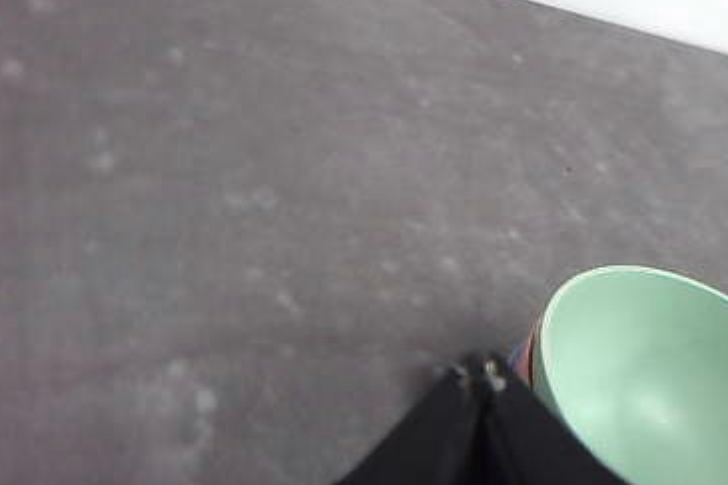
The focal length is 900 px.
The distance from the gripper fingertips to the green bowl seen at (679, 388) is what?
Distance is 32.9 cm.
